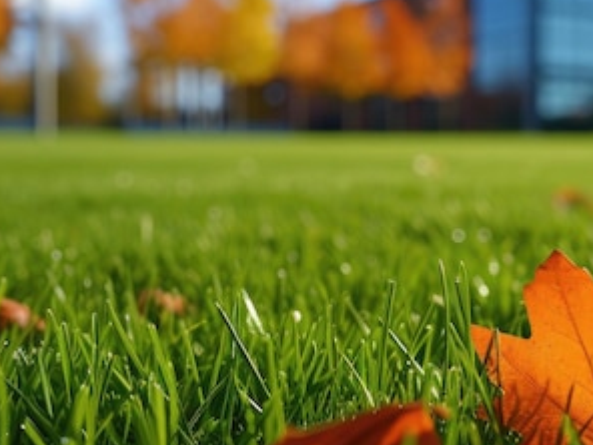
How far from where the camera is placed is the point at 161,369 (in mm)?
668

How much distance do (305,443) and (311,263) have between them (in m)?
0.91

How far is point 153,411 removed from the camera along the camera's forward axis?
58 centimetres

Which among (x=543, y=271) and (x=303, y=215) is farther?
(x=303, y=215)

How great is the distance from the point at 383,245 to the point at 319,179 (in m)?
2.92

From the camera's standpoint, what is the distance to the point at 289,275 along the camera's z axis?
4.03 ft

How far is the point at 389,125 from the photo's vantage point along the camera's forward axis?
4281cm

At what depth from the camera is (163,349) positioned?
717 mm

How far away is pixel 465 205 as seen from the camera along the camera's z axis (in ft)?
8.56

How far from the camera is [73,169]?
245 inches

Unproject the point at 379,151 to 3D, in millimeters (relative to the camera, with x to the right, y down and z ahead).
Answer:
(1080, -929, 11712)

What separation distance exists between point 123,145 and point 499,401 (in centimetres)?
1376

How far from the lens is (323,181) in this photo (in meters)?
4.31

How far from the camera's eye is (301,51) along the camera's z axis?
3381 cm

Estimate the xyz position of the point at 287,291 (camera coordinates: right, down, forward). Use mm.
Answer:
(-11, 86, 1132)

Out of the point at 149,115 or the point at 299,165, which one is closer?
the point at 299,165

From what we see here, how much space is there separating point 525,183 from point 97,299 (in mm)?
3516

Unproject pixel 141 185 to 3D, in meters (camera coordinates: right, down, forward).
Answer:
(-0.70, -0.17, 4.02)

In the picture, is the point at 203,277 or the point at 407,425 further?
the point at 203,277

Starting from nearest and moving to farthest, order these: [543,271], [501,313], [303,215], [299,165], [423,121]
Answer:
[543,271]
[501,313]
[303,215]
[299,165]
[423,121]

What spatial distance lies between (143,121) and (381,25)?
12.7m

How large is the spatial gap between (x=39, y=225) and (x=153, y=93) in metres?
41.7

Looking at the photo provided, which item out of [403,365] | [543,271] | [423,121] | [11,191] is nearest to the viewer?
[543,271]
